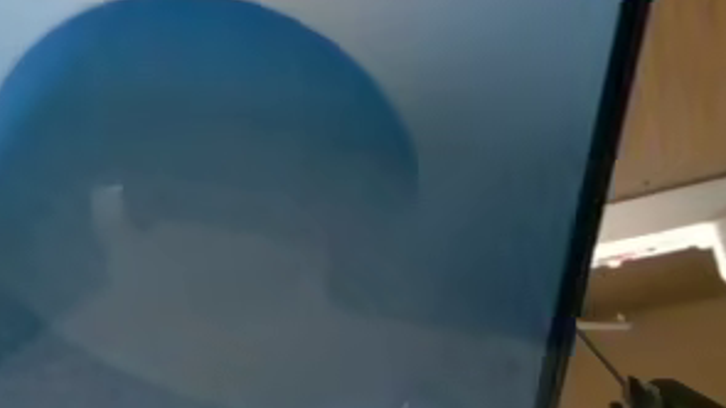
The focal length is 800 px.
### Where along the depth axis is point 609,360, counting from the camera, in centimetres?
Roughly 87.4cm from the viewpoint.

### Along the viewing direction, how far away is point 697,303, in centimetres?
The depth is 86.7cm.

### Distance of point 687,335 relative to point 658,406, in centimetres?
That's roughly 82.4cm.

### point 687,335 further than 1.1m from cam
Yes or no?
no

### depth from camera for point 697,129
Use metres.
It's about 0.414m away.

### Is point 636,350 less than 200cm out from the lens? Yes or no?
yes

